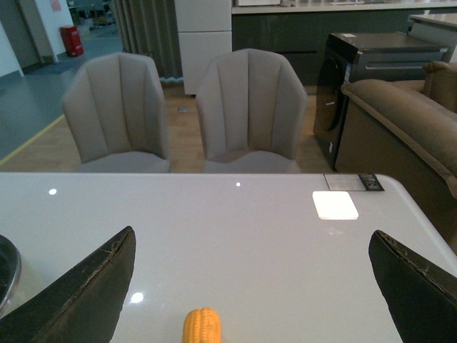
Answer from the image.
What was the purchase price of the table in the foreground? The price of the table cannot be determined from the photo.
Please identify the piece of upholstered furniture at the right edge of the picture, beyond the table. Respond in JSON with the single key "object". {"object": "brown sofa"}
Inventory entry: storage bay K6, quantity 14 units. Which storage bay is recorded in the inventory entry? Bay K6
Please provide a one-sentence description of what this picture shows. Two dark gripper fingers extend over a pale table bearing a bumpy orange object, with two grey chairs and a brown sofa behind it.
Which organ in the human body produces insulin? The pancreas
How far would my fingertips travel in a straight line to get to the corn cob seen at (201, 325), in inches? 12.7
